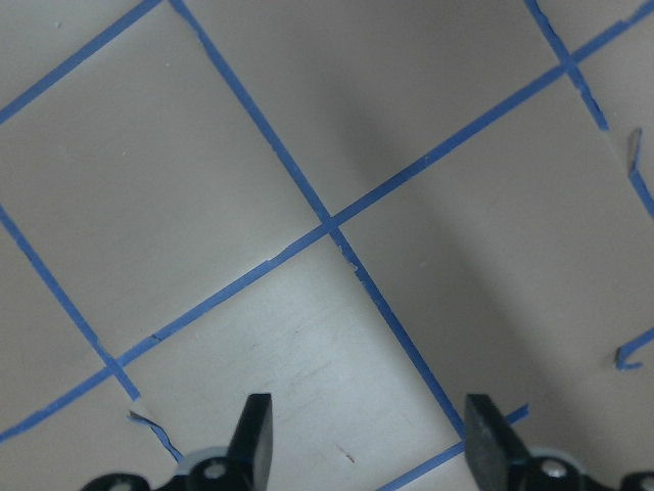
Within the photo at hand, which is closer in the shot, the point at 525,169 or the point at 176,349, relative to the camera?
the point at 525,169

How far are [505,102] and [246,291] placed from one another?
0.282 meters

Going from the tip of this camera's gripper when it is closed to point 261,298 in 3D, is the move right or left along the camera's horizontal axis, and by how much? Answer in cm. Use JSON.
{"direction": "left", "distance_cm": 7.6}

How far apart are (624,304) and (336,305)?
0.852ft

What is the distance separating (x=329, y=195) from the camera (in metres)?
0.421

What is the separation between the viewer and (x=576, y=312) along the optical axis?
16.80 inches

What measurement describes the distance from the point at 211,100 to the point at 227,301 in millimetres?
180

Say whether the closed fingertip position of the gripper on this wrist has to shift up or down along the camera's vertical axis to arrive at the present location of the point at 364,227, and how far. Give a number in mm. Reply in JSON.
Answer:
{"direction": "up", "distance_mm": 74}

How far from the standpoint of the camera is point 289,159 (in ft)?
1.372

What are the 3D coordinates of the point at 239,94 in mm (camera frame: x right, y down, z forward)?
(-80, -131, 413)

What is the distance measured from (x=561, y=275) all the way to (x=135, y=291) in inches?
15.25

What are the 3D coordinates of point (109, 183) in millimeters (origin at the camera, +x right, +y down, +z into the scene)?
(-200, -55, 426)

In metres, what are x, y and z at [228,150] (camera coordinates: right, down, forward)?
(-0.091, -0.083, 0.419)

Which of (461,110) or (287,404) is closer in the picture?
(461,110)

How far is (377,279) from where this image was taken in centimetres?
42.8

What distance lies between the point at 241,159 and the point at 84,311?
0.205 metres

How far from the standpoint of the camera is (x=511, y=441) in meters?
0.125

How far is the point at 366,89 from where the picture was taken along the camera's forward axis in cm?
41.0

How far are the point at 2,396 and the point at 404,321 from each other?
0.391 metres

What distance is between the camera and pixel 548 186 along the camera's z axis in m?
0.415

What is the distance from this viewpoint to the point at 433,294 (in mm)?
428

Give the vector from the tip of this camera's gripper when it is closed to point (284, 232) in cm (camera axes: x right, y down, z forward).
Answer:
(-5.4, -6.9, 26.5)

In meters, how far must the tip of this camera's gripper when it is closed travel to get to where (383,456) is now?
0.322

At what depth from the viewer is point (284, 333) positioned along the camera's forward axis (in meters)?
0.436

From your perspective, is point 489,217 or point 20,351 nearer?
point 489,217
